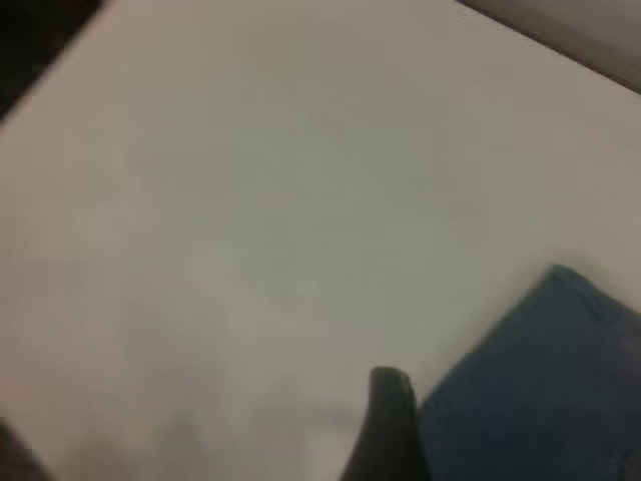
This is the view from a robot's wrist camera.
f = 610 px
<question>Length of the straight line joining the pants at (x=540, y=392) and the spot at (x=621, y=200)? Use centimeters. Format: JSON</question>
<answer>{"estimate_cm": 15.8}</answer>
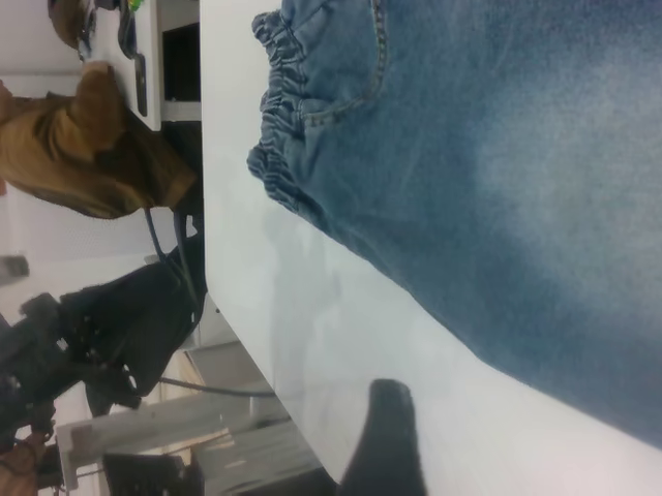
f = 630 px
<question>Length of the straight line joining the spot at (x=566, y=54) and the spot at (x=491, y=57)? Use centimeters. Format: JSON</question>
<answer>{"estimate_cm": 4.3}</answer>
